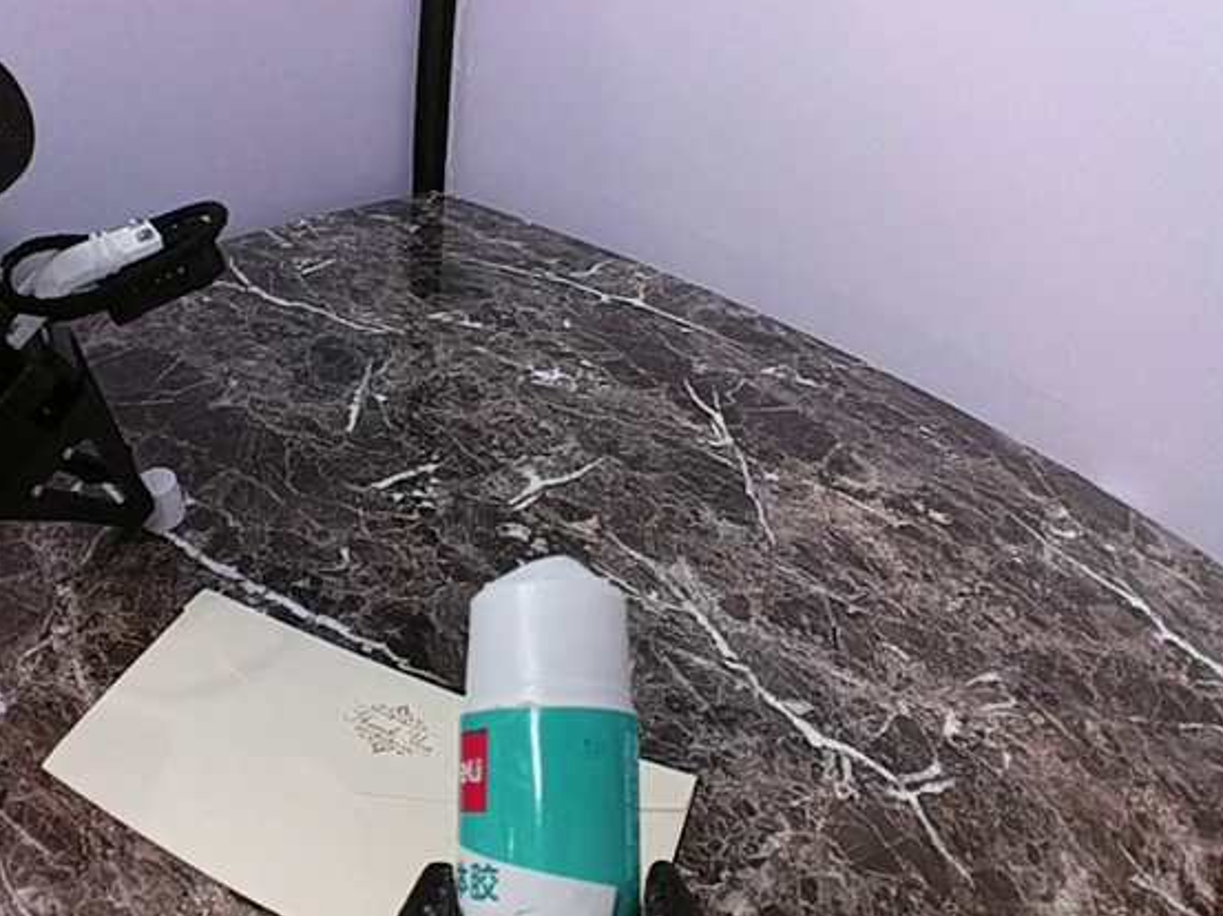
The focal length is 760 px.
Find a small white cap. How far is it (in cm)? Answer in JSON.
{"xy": [171, 509], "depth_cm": 33.5}
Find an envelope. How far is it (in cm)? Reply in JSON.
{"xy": [268, 753], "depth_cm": 25.1}
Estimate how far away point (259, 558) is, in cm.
33.2
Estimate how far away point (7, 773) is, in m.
0.224
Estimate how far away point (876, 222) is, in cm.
55.4
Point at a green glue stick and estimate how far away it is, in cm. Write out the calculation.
Pixel: (549, 753)
Endpoints: (461, 798), (638, 798)
Span in pixels = 638 − 461 = 177 px
Physical span ≈ 2.1 cm
Depth = focal length × physical span / span in pixels = 760 × 2.1 / 177 = 9.0 cm
